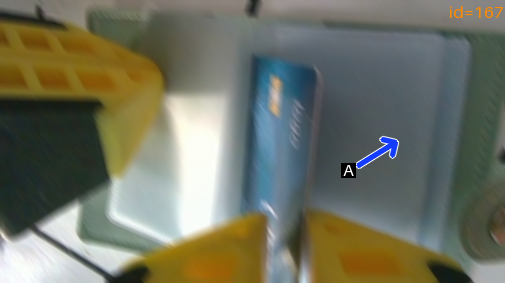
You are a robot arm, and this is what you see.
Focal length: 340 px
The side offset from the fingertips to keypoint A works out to 0.036 m right.
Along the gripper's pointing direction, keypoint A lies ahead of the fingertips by 0.026 m.
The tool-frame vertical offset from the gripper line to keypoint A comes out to 0.011 m up.
